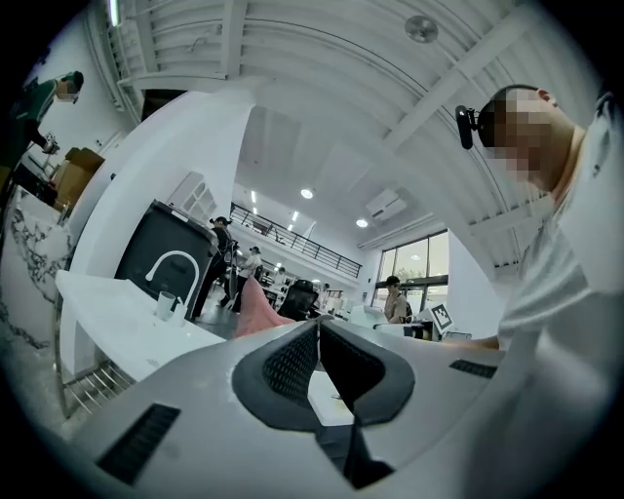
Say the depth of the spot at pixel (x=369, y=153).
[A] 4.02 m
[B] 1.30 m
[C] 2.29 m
[B]
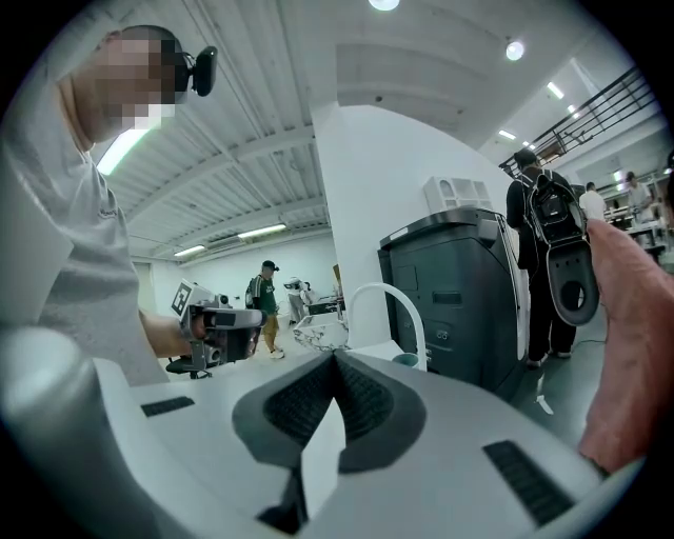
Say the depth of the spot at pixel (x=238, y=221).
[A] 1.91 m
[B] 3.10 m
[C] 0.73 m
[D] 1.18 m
[B]
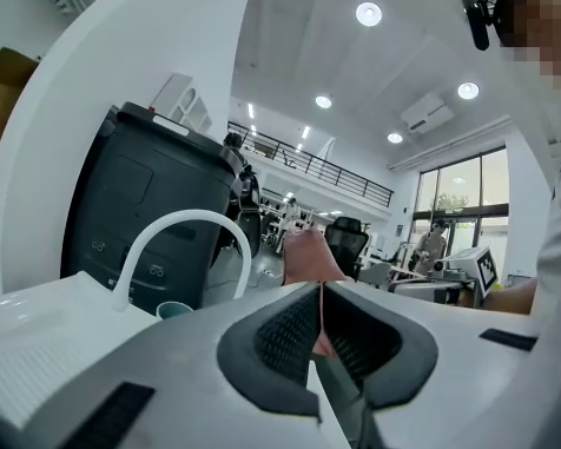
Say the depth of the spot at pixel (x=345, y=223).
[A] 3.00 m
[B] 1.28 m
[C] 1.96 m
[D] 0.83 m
[C]
